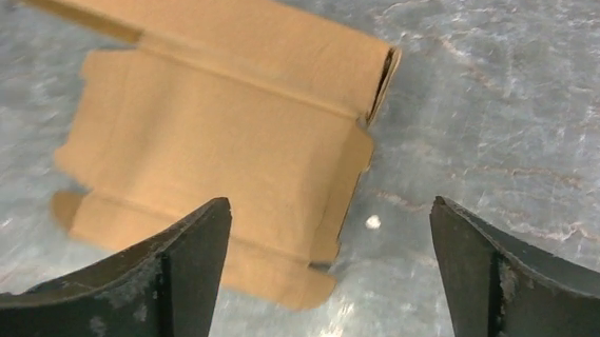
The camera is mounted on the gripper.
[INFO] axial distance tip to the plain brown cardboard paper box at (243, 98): 83 millimetres
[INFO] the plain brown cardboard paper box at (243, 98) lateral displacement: left 46 millimetres
